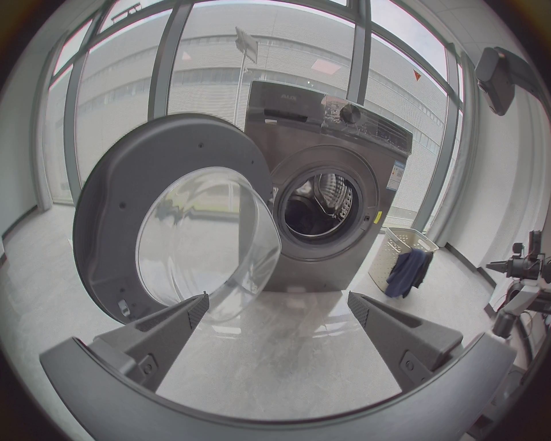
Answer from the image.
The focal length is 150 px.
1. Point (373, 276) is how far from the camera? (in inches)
33.3 in
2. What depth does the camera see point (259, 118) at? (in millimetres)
356 mm
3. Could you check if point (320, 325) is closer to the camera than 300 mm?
no
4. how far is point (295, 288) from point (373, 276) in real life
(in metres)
0.575 m
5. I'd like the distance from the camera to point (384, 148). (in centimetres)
39.9 cm
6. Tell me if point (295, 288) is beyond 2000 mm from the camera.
no
